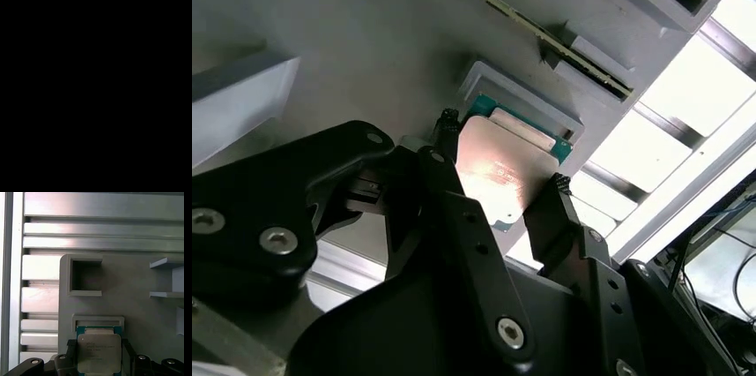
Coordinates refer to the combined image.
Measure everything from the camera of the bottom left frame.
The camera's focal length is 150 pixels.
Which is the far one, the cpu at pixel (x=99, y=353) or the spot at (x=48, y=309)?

The spot at (x=48, y=309)

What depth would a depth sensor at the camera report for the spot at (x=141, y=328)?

18.0 cm

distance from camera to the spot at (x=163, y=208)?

19.2 cm

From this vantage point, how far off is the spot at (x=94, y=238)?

19.0 cm

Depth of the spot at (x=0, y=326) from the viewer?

18.3 cm

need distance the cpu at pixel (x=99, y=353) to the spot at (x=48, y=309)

8.1 cm

